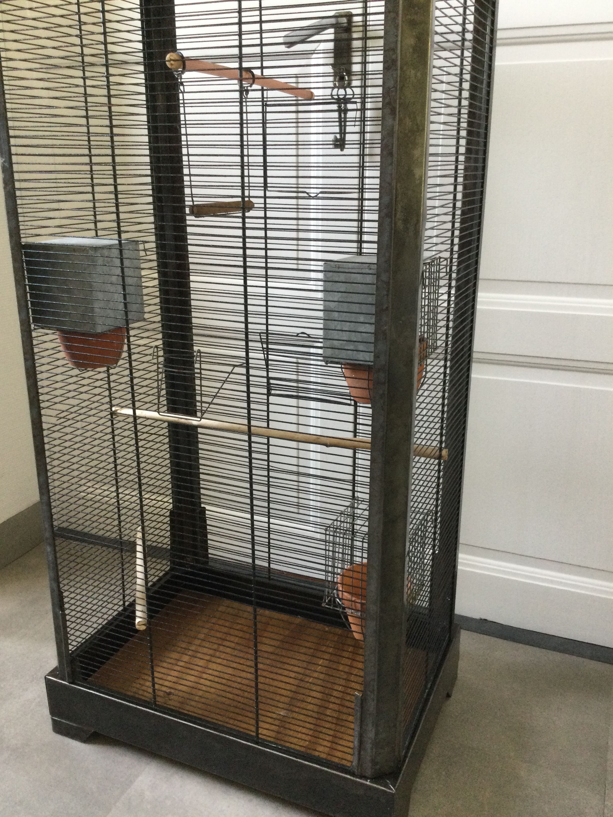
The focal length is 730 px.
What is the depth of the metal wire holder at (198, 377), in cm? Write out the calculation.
Opposite edges: (155, 365), (243, 365)
Physical span ≈ 11.4 cm
Span in the image = 243 - 155 = 88 px
Depth = focal length · physical span / span in the image = 730 · 11.4 / 88 = 94.6 cm
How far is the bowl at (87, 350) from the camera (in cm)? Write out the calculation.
Opposite edges: (59, 341), (125, 337)
Physical span ≈ 9.8 cm
Span in the image = √((125 - 59)² + (341 - 337)²) = 66 px
Depth = focal length · physical span / span in the image = 730 · 9.8 / 66 = 108.4 cm
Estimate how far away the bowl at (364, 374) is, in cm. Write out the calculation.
Opposite edges: (345, 381), (426, 353)
Physical span ≈ 10.6 cm
Span in the image = √((426 - 345)² + (381 - 353)²) = 86 px
Depth = focal length · physical span / span in the image = 730 · 10.6 / 86 = 90.0 cm
